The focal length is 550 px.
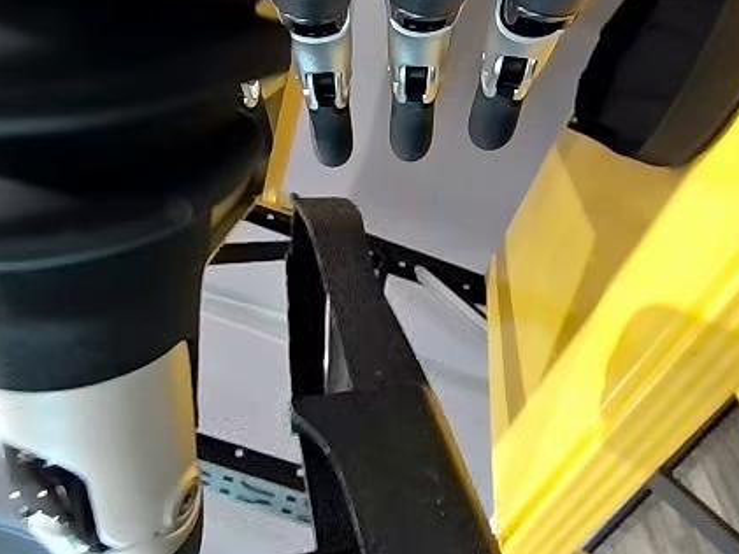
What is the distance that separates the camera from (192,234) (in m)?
0.064

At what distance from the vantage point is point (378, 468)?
0.141 metres

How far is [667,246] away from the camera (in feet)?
0.614

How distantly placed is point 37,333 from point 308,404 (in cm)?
9.2

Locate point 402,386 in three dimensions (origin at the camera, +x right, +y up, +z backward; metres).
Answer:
(0.010, -0.032, -0.162)

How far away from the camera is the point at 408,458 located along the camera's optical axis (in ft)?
0.473

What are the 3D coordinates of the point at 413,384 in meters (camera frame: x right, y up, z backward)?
(0.013, -0.032, -0.165)

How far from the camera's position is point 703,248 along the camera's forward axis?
16.6 cm

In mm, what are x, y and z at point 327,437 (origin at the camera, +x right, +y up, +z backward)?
(-11, -41, -145)

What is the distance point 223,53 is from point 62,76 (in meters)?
0.015

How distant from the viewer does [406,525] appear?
0.436 feet

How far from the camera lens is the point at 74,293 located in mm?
62

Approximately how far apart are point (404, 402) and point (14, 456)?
98 mm

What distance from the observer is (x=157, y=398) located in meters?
0.080

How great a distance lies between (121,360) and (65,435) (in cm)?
1.7

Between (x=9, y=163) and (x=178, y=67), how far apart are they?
18 millimetres

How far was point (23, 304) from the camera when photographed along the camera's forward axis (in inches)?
2.44
